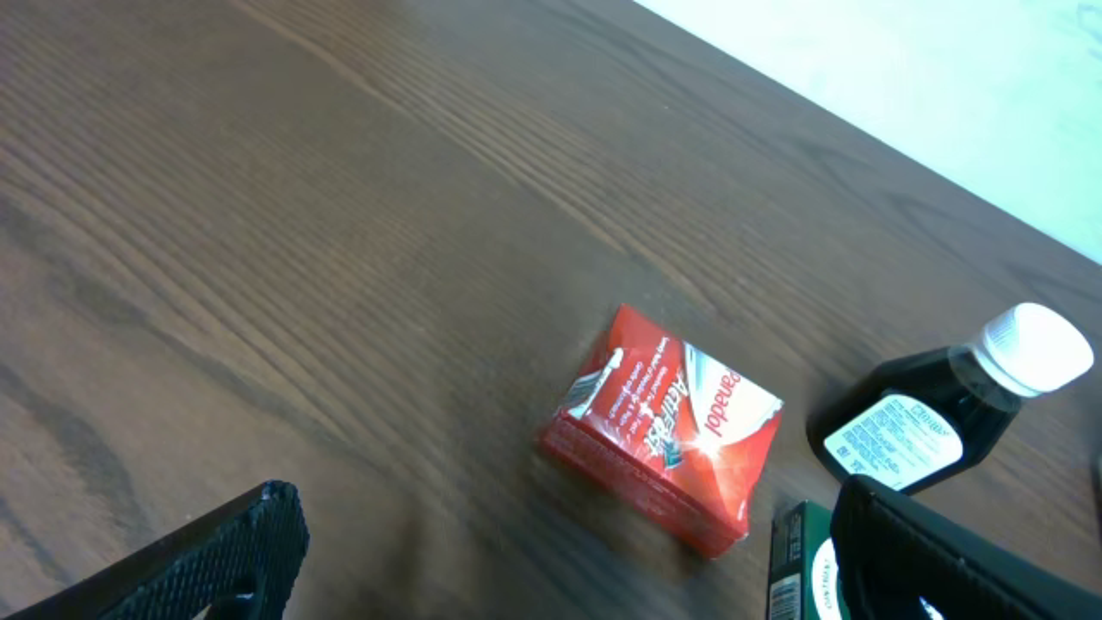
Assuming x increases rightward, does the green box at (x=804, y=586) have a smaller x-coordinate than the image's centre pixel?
no
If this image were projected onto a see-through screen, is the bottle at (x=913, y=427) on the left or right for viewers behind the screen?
left
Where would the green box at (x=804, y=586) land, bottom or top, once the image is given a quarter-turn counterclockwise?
top
